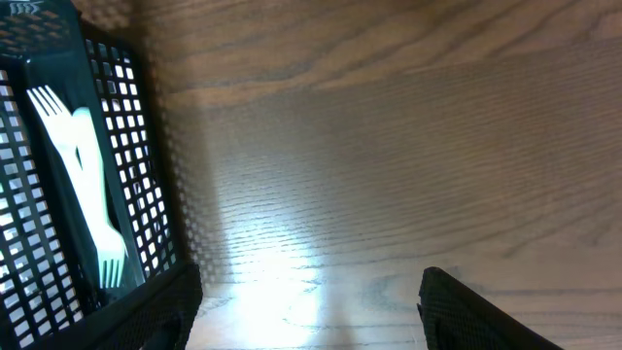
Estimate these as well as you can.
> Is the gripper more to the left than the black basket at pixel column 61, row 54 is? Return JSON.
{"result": false}
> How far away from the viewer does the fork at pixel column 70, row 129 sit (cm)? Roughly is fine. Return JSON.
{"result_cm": 27}
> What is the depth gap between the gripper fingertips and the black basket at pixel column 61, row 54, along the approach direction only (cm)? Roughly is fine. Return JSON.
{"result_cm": 21}
